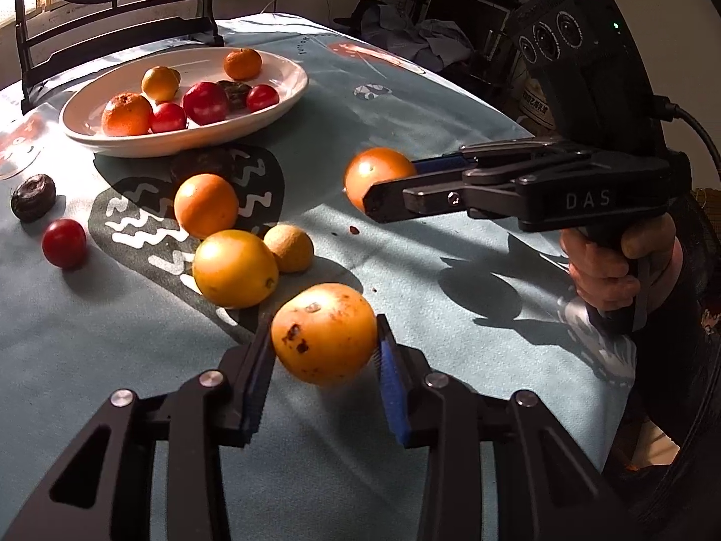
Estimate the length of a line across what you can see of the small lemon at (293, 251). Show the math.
Real span ~ 2.8 cm
Opposite edges: (278, 224), (304, 271)
Span in pixels = sqrt((304 - 278)**2 + (271 - 224)**2) = 54 px
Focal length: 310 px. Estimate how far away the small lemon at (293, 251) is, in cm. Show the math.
Depth = focal length * real span / span in pixels = 310 * 2.8 / 54 = 16.1 cm
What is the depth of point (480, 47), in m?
1.077
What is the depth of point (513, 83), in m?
1.072
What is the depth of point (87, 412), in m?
0.095
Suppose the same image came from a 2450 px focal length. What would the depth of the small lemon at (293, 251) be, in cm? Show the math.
Depth = focal length * real span / span in pixels = 2450 * 2.8 / 54 = 127.0 cm
